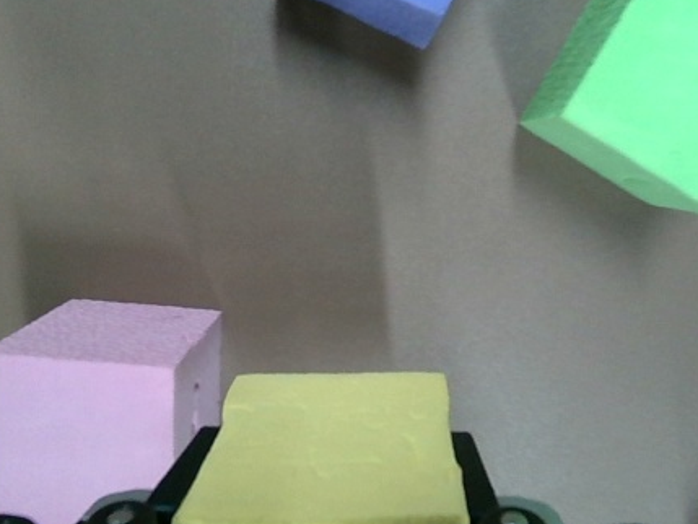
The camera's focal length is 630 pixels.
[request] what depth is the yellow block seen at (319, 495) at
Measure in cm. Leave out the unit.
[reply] 12.5
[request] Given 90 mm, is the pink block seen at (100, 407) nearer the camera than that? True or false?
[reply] false
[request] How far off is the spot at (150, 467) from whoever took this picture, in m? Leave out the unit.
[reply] 0.200
